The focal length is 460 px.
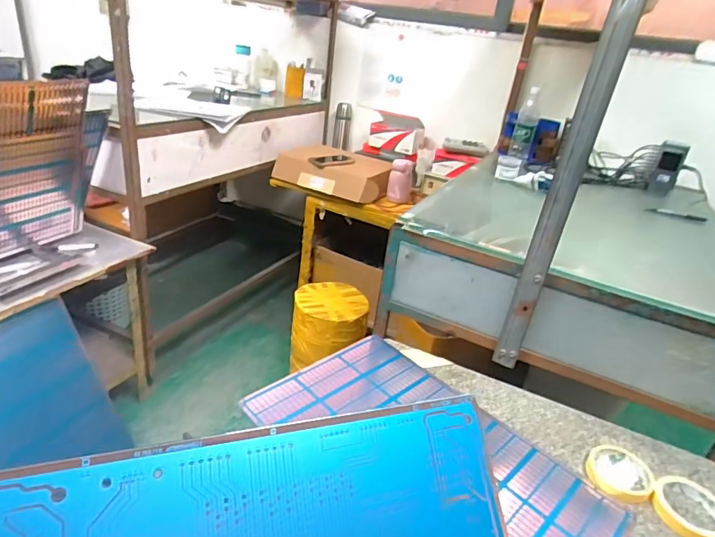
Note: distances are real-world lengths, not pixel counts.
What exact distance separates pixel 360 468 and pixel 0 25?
2.746m

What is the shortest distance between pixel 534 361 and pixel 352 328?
566 mm

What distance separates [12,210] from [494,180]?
3.842 feet

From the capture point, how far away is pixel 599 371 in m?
0.806

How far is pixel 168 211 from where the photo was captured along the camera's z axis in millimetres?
1938

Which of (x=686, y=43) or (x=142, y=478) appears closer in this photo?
(x=142, y=478)

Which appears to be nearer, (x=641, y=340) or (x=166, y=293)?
(x=641, y=340)

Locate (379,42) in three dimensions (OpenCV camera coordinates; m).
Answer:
(0.076, -0.801, 1.640)

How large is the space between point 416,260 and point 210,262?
4.982 feet

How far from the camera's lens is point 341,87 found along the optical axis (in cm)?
174.9

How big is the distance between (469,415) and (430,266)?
53.9 cm

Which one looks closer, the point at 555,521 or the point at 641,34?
the point at 555,521

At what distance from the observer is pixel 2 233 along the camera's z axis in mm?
1034

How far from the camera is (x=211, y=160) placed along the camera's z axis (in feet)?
4.411

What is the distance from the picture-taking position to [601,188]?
4.231 ft

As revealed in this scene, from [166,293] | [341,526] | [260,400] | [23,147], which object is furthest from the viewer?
[166,293]

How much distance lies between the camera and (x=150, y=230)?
1.885 m

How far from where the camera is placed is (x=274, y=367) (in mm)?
1606

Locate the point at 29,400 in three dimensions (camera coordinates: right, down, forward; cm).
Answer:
(-68.3, 27.5, 96.3)

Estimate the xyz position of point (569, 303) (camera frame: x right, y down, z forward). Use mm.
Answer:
(355, 58, 777)

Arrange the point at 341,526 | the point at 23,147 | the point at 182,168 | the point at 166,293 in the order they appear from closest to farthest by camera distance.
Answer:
the point at 341,526, the point at 23,147, the point at 182,168, the point at 166,293

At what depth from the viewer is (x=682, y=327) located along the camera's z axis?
68.8 cm

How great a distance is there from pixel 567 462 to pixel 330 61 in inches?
60.60
